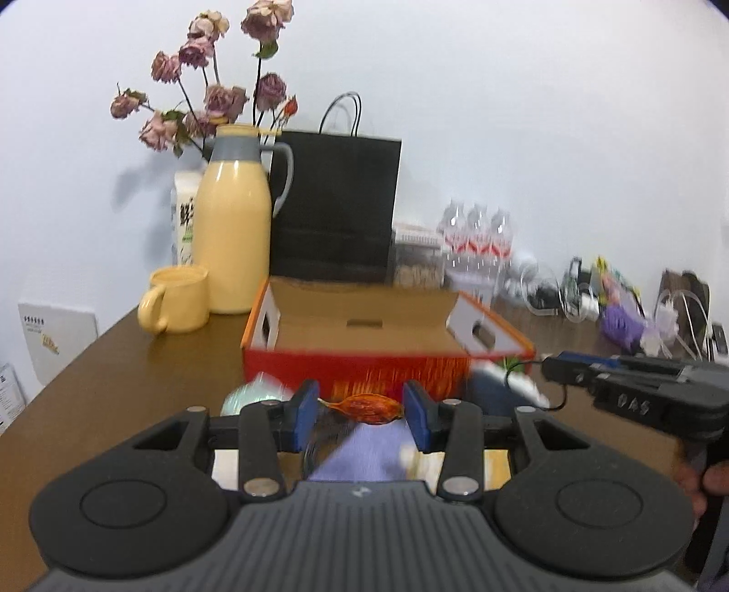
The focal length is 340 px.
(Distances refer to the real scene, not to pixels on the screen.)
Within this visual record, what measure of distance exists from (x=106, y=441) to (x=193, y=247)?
365 mm

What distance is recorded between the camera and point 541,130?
712mm

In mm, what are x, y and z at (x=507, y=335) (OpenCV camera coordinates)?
(194, 42, 426)

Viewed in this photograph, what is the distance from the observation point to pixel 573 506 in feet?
0.151

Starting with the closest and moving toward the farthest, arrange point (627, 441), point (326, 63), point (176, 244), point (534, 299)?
point (627, 441) → point (176, 244) → point (326, 63) → point (534, 299)

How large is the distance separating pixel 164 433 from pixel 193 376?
32.2 cm

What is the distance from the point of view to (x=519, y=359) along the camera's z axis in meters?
0.361

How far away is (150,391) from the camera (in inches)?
12.48

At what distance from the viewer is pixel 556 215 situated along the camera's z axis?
0.796m

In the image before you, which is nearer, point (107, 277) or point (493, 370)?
point (493, 370)

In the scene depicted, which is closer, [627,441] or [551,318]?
[627,441]

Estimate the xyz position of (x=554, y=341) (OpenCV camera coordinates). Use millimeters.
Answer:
(378, 73, 592)

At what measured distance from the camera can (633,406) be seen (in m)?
0.192

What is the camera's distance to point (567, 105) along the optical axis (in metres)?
0.686

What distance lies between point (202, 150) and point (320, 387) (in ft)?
1.692

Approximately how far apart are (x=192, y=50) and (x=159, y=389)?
51.2 centimetres

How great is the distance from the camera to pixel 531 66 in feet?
2.117

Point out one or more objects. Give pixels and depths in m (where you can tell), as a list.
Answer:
- orange wrapped candy (372,408)
- yellow mug (176,301): 0.439 m
- open red cardboard box (387,369): 0.332 m
- black paper bag (335,210): 0.651 m
- purple pouch (365,456): 0.252 m
- yellow jug (233,242): 0.507 m
